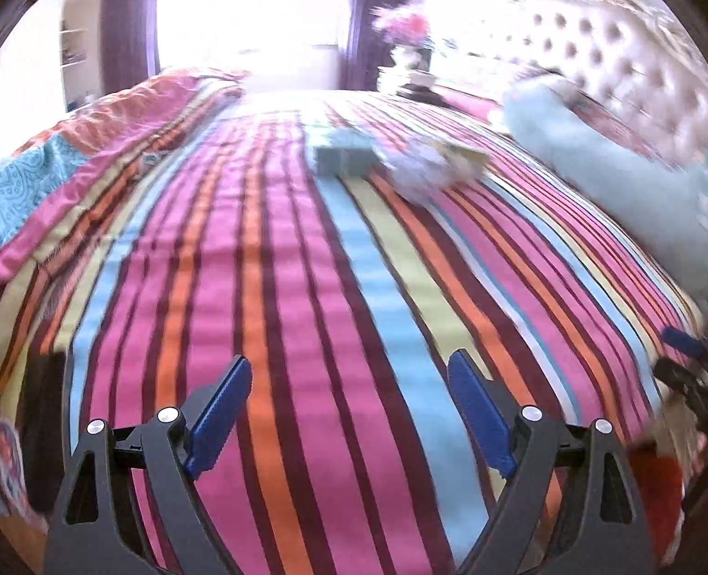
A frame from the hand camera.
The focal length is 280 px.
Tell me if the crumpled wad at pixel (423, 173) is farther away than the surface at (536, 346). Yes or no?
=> yes
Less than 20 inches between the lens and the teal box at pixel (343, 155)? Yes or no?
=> yes
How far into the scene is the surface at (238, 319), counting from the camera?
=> It's 7.8 inches away.
